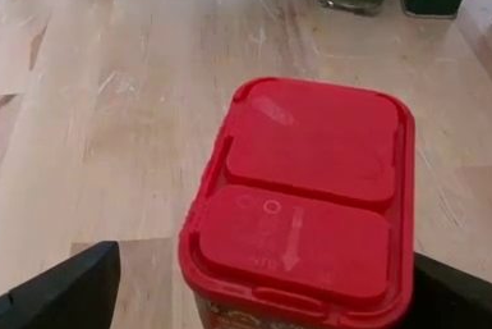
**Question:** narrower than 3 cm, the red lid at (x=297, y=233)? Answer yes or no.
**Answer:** no

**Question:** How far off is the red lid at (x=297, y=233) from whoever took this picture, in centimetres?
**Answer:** Around 8.1 cm.

